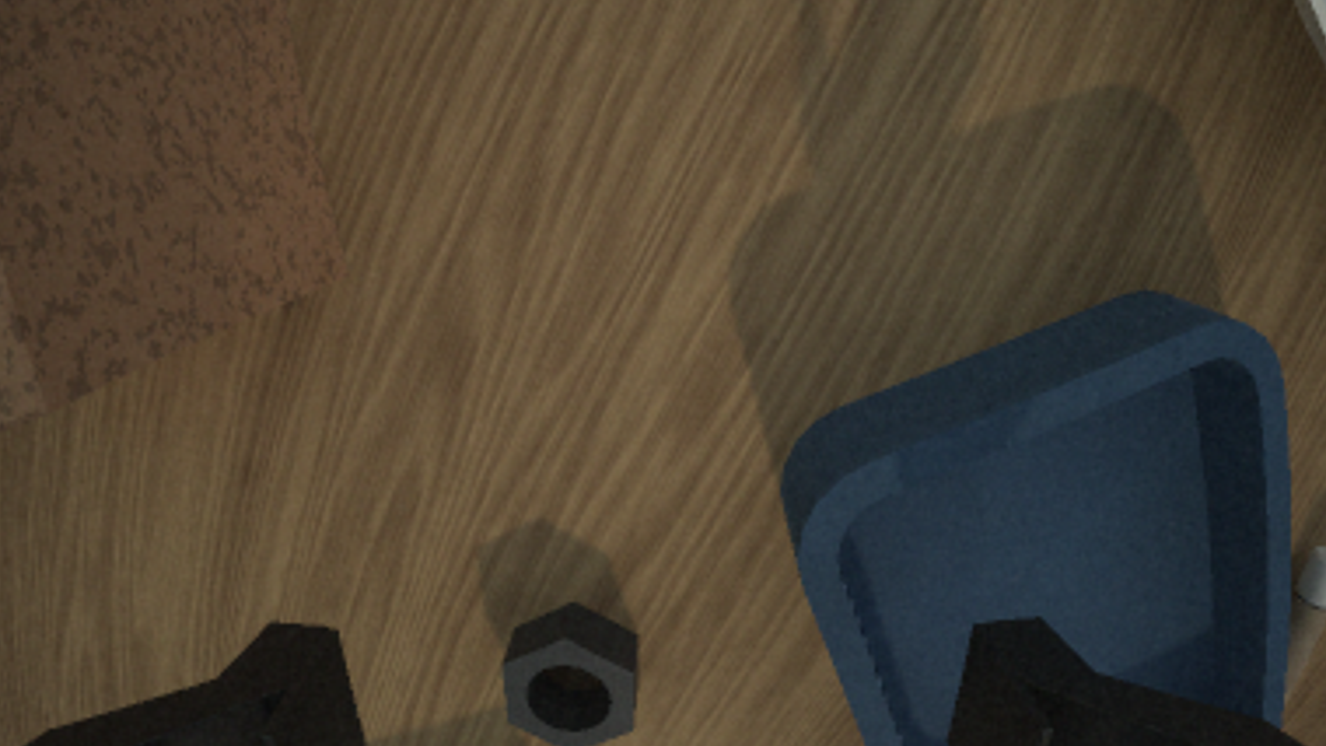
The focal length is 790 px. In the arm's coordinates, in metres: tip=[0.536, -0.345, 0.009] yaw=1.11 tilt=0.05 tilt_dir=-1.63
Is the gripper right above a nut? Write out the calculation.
Nut: at (565, 705)
Going straight down, the gripper lands at: (664, 561)
Error right in the picture ≈ -0.021 m
Error up in the picture ≈ -0.033 m
Picture right, in the arm's axes = (cos(yaw), sin(yaw)) = (cos(1.11), sin(1.11)) = (0.445, 0.896)
Picture up, in the arm's axes = (-sin(yaw), cos(yaw)) = (-0.896, 0.445)
Move = error right · picture right + error up · picture up = -0.021 · (0.445, 0.896) + (-0.033) · (-0.896, 0.445) = (0.020, -0.034) m
Goal = tip + move = (0.536, -0.345) + (0.020, -0.034) = (0.556, -0.379) m
Length of the move = √(0.020² + (-0.034)²) = 0.039 m
Lined up (within 0.02 m)? 0.039 ≥ 0.02, so no
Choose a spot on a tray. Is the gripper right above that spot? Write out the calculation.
Tray: at (1051, 530)
Going straight down, the gripper lands at: (664, 561)
Error right in the picture ≈ 0.077 m
Error up in the picture ≈ 0.007 m
Picture right, in the arm's axes = (cos(yaw), sin(yaw)) = (cos(1.11), sin(1.11)) = (0.445, 0.896)
Picture up, in the arm's axes = (-sin(yaw), cos(yaw)) = (-0.896, 0.445)
Move = error right · picture right + error up · picture up = 0.077 · (0.445, 0.896) + 0.007 · (-0.896, 0.445) = (0.028, 0.072) m
Goal = tip + move = (0.536, -0.345) + (0.028, 0.072) = (0.564, -0.273) m
Length of the move = √(0.028² + 0.072²) = 0.077 m
Lined up (within 0.02 m)? 0.077 ≥ 0.02, so no
